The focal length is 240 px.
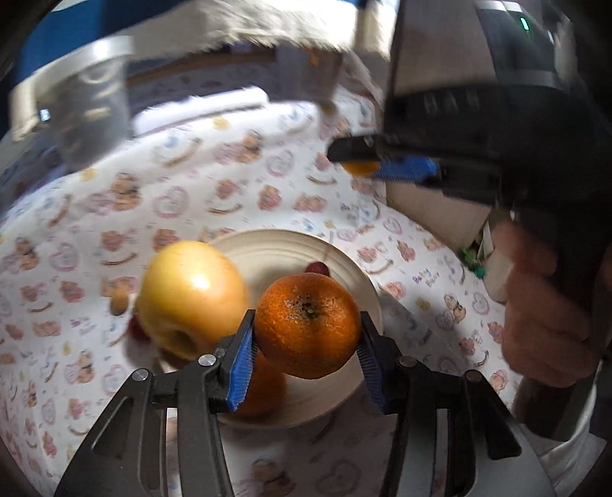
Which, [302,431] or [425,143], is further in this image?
[302,431]

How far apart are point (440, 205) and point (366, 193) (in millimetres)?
124

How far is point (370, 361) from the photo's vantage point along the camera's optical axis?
0.086 meters

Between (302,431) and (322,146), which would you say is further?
(322,146)

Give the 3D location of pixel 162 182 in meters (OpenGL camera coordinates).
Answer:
(-0.132, 0.067, -0.181)

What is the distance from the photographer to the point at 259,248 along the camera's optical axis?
252mm

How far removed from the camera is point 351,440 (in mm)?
138

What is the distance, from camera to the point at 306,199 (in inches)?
12.16

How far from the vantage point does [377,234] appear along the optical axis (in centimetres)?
30.3

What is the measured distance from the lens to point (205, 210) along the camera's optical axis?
0.232 meters

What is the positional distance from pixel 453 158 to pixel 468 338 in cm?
22.6

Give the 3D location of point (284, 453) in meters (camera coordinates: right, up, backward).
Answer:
(-0.015, -0.149, -0.129)

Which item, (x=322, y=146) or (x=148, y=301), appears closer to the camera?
(x=148, y=301)

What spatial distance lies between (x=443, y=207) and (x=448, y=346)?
0.208 meters

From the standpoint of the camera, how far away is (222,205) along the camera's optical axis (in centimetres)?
24.5

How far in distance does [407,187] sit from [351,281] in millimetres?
212

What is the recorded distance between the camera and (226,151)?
20.7 cm

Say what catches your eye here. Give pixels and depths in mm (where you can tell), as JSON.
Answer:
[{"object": "small brown fruit", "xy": [119, 300], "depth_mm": 189}, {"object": "red cherry tomato", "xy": [318, 268]}, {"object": "rough-skinned orange mandarin", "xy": [308, 325], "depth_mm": 92}, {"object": "cream plate", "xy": [344, 268], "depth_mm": 235}, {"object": "large yellow apple", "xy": [191, 294], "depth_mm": 127}]
